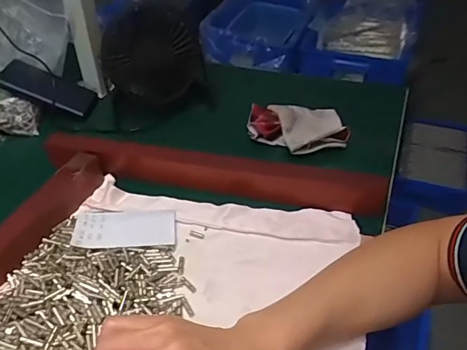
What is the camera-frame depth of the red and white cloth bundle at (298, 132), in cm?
55.1
